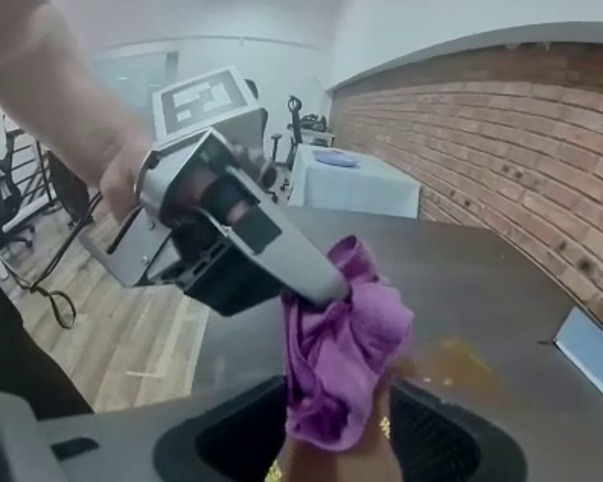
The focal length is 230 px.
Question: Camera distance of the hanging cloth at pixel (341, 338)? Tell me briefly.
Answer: Roughly 0.12 metres.

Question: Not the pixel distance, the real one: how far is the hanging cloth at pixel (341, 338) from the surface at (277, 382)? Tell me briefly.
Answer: Roughly 0.05 metres in a straight line.

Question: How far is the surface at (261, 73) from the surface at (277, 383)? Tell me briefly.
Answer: roughly 4.20 metres

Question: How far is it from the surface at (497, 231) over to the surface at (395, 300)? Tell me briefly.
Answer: It comes to 0.78 metres.

